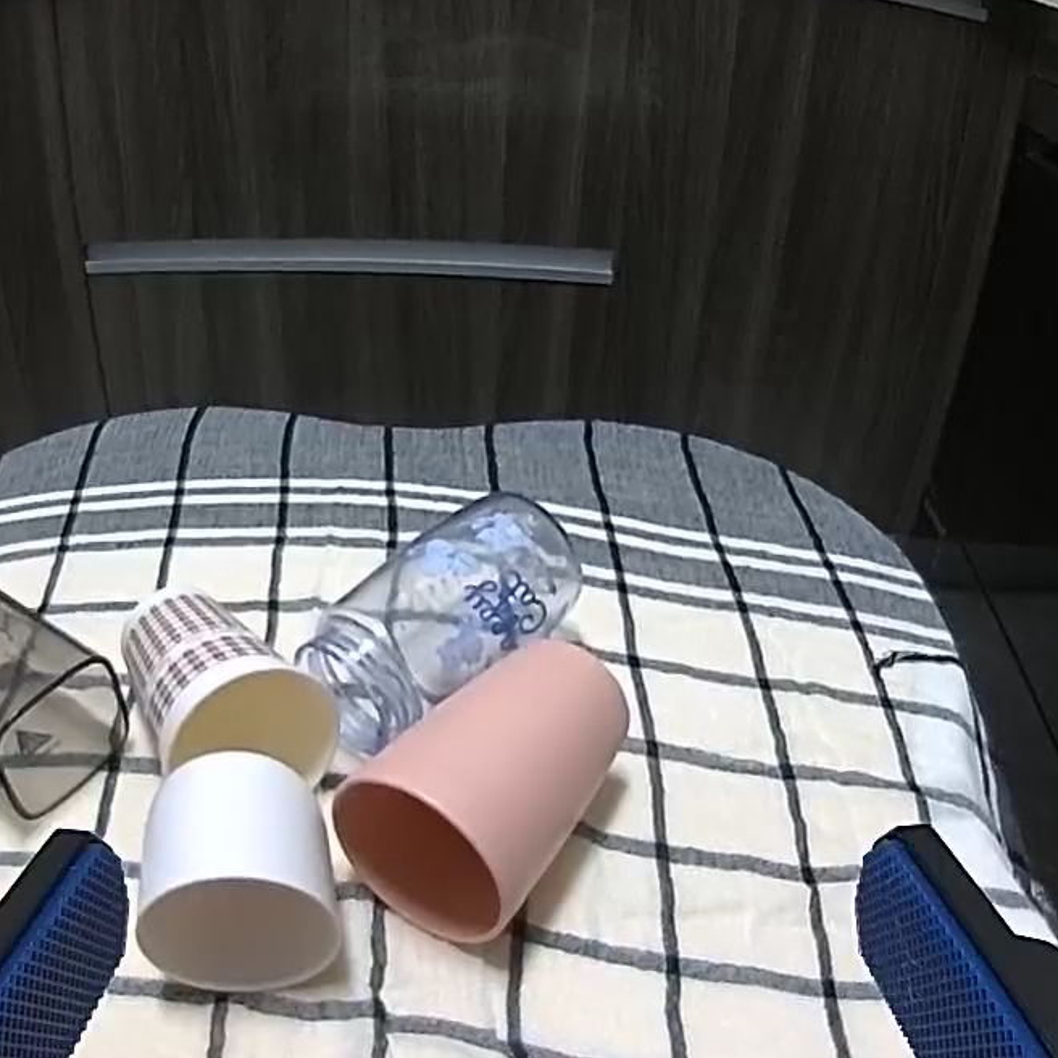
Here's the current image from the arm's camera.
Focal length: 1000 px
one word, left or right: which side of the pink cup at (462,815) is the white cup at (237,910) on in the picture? left
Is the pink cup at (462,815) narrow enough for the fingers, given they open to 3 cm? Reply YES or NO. NO
